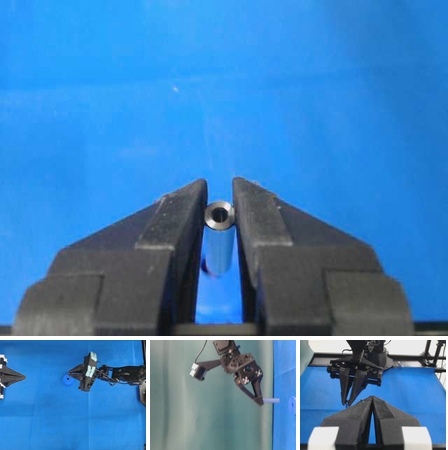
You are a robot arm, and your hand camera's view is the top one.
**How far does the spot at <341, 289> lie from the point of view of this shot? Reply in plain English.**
The depth at the spot at <341, 289> is 3.2in.

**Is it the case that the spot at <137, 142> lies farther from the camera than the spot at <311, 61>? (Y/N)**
N

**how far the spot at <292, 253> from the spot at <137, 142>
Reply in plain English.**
The distance of the spot at <292, 253> from the spot at <137, 142> is about 9.9in.

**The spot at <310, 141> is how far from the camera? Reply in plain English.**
The camera's distance to the spot at <310, 141> comes out to 13.2in.

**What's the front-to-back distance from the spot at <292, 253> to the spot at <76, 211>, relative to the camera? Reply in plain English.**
Along the optical axis, the spot at <76, 211> lies beyond the spot at <292, 253> by 8.1in.

